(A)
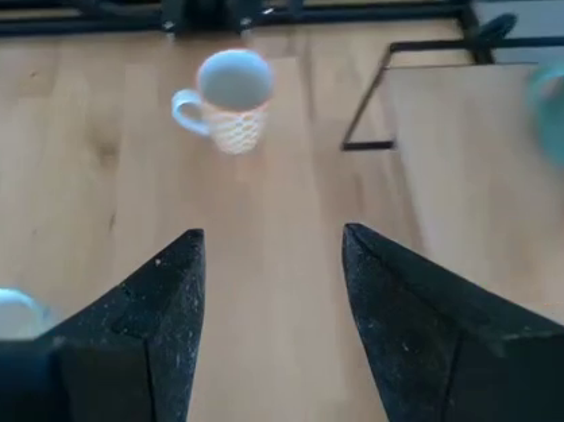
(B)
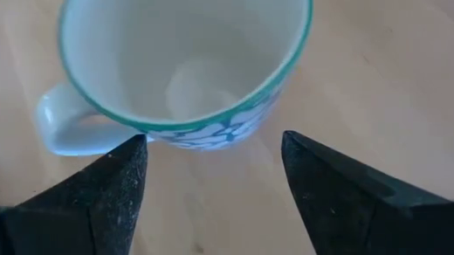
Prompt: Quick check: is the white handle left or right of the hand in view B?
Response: left

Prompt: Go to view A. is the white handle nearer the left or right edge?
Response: left

